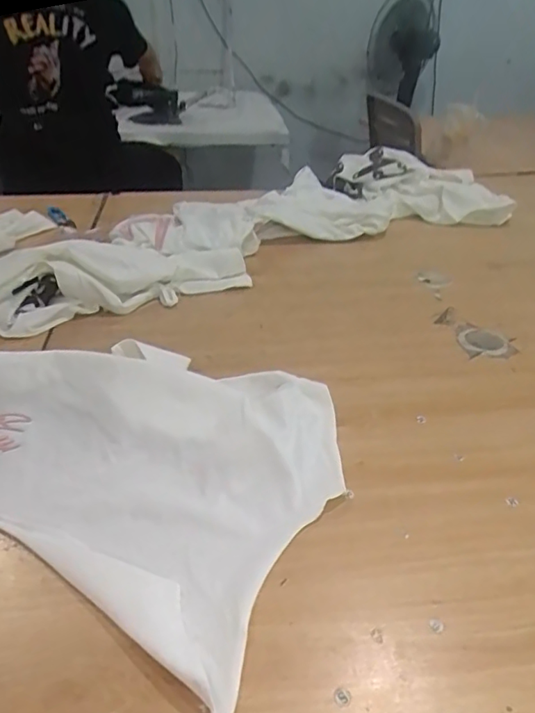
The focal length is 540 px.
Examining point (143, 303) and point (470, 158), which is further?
point (470, 158)

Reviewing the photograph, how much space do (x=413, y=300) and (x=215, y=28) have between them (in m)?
2.062

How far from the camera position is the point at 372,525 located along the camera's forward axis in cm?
49.2

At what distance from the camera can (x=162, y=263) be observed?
0.851 m

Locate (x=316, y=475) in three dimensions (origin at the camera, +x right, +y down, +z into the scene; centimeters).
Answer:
(4.7, 11.5, 52.1)

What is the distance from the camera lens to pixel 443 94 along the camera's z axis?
8.139 ft

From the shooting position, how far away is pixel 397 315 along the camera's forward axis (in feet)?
2.587

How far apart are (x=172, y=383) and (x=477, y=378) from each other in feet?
1.224

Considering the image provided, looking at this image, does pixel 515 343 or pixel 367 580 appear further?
pixel 515 343

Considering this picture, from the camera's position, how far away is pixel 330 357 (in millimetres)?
710

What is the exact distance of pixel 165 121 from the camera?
167.2cm

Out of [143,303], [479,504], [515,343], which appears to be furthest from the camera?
[143,303]

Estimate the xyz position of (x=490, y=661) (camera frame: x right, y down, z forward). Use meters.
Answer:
(0.162, 0.222, 0.394)

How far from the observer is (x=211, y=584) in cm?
44.2

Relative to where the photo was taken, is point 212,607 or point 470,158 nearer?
point 212,607

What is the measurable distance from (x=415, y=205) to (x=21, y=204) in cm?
86.5

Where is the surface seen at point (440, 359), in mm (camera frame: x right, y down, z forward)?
(225, 4, 706)

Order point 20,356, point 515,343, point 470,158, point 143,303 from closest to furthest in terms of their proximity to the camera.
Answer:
point 20,356 < point 515,343 < point 143,303 < point 470,158

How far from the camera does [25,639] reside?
16.01 inches

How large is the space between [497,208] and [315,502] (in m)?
0.818

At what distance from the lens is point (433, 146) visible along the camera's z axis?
5.085ft

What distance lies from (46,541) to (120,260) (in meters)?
0.483

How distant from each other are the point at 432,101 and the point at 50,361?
7.690ft
